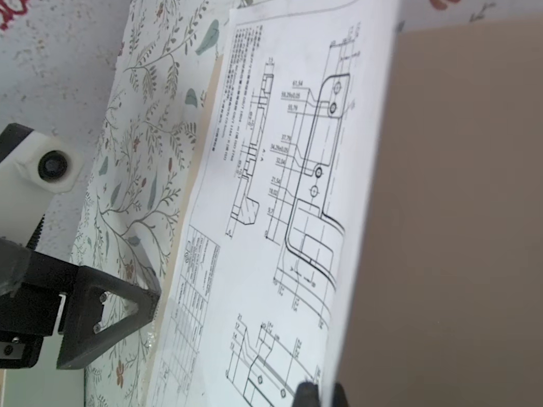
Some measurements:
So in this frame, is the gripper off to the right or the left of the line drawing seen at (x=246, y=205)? right
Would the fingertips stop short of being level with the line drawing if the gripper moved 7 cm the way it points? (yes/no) Yes
